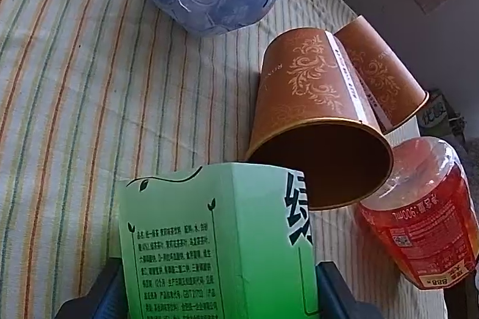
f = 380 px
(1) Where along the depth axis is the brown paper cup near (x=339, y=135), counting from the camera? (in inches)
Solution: The brown paper cup near (x=339, y=135) is at a depth of 8in.
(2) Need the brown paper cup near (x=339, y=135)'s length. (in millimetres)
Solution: Physically, the brown paper cup near (x=339, y=135) is about 98mm in length.
